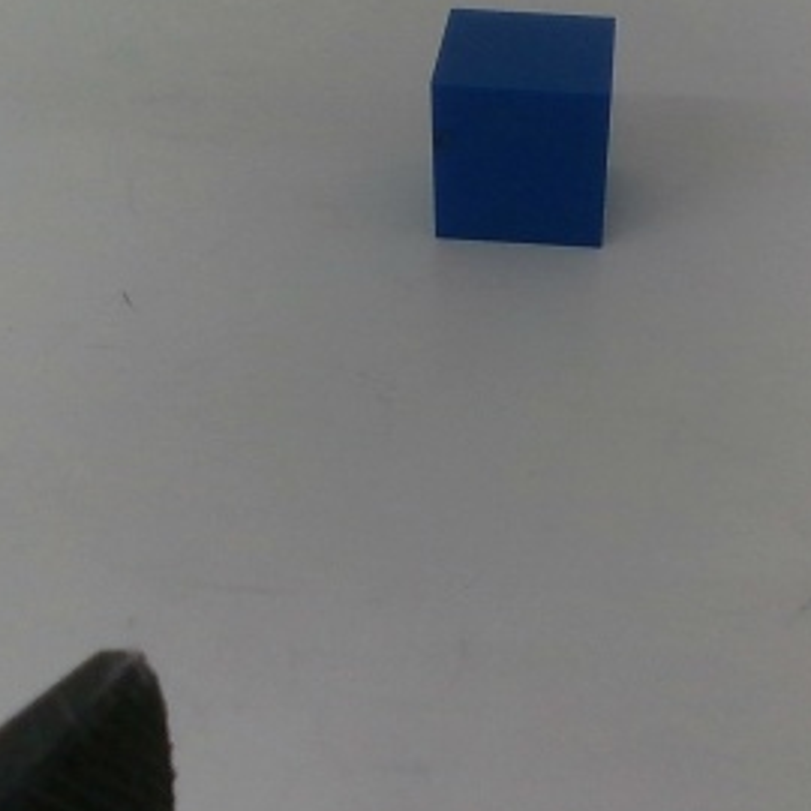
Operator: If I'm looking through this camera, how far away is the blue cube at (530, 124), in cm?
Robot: 38.6
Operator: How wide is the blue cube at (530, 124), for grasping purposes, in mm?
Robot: 50
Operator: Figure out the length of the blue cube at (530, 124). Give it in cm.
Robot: 7.2
